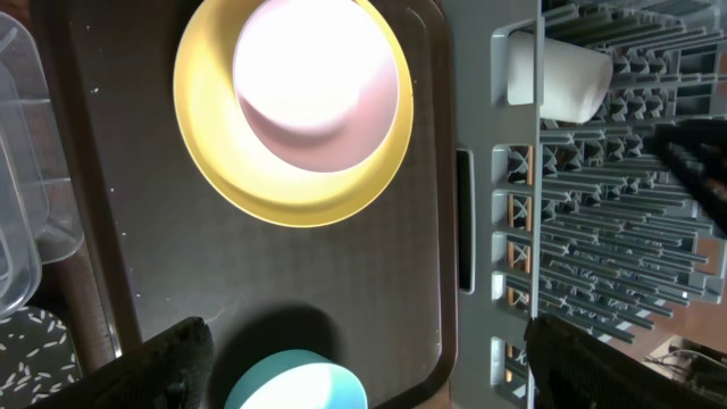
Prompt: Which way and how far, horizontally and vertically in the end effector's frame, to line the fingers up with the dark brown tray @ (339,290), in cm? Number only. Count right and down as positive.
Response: [-2.4, 14.3]

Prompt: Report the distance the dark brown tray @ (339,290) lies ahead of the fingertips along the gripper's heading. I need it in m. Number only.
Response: 0.194

